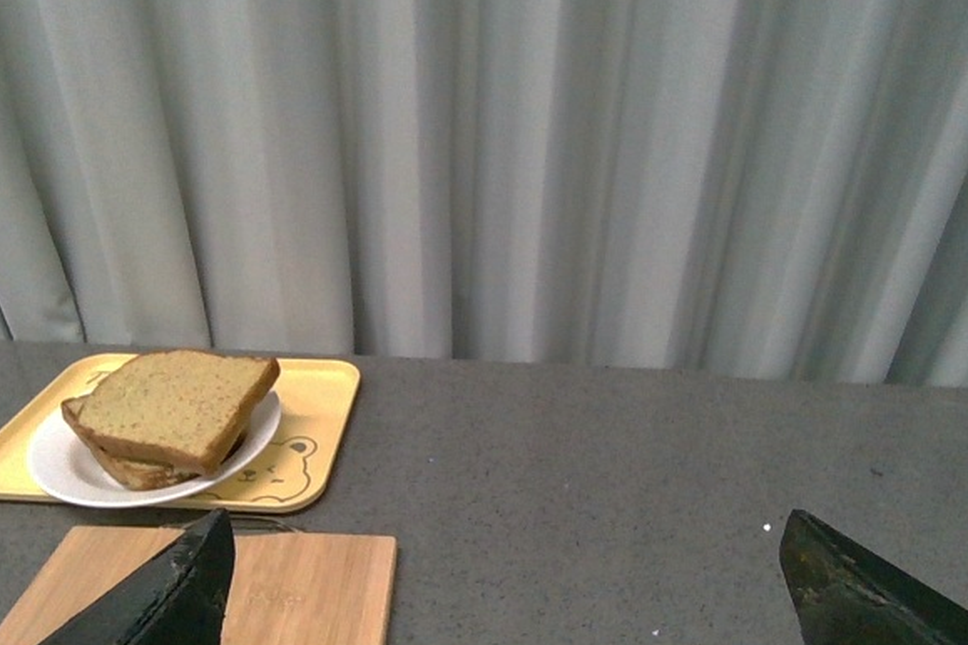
Ignore everything else; how wide is the slice seen at (176, 406)?
(A) 13.3cm
(B) 7.3cm
(A) 13.3cm
Range to the slice seen at (176, 406)?
(A) 479.9cm
(B) 108.5cm
(C) 51.6cm
(D) 228.1cm
(C) 51.6cm
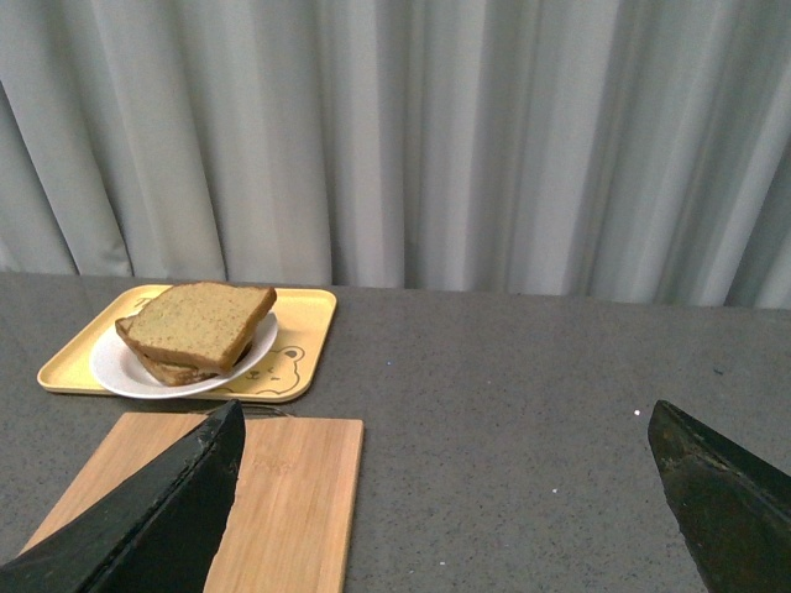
Range to the slice seen at (199, 324)?
(A) 161.9cm
(B) 51.6cm
(C) 286.8cm
(D) 91.4cm
(B) 51.6cm
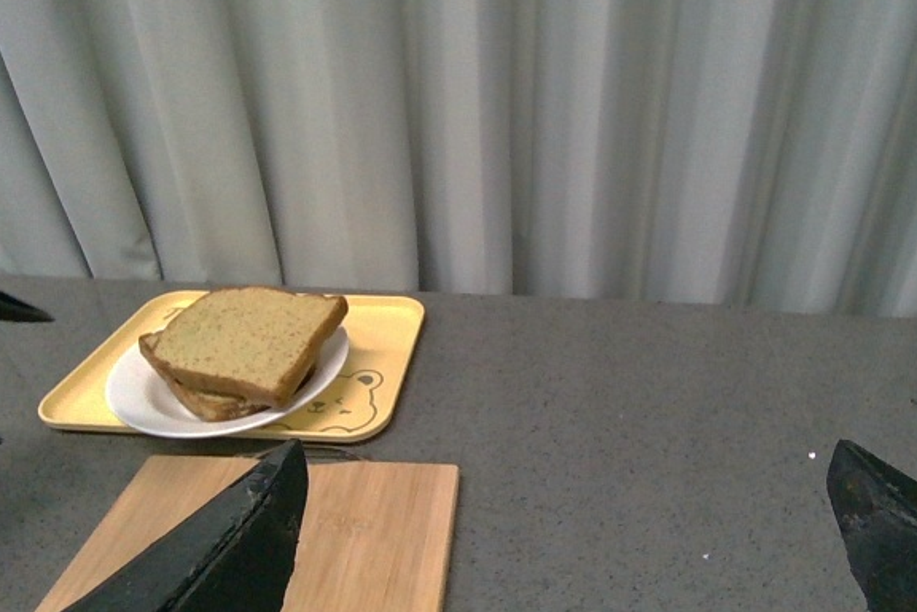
Range to the plate?
(A) 347.7cm
(B) 52.1cm
(C) 184.6cm
(D) 98.0cm
(B) 52.1cm
